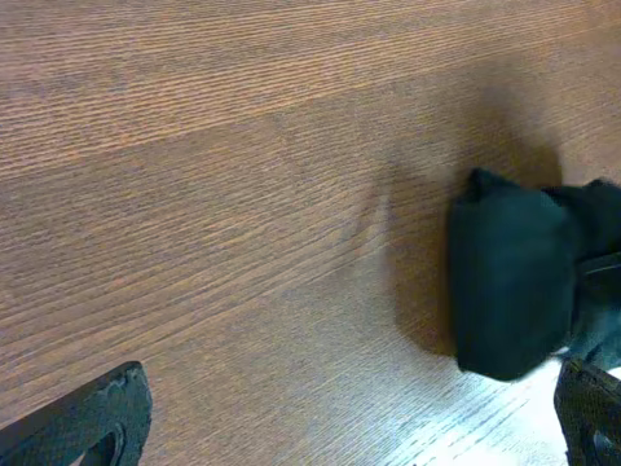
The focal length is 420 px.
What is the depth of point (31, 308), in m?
0.192
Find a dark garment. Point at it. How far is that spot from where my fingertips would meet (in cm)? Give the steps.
Where the fingertips would meet: at (351, 382), depth ≈ 9.5 cm
Dark garment: at (525, 232), depth ≈ 29.6 cm
Ahead = object depth − fingertip depth = 29.6 − 9.5 = 20.1 cm
Right of the fingertips ≈ 12.1 cm
Down from the fingertips ≈ -3.5 cm
Total distance = √(ahead² + right² + down²) = √(20.1² + 12.1² + (-3.5)²) = 23.7 cm
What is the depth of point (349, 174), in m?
0.276
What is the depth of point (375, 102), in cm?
28.9
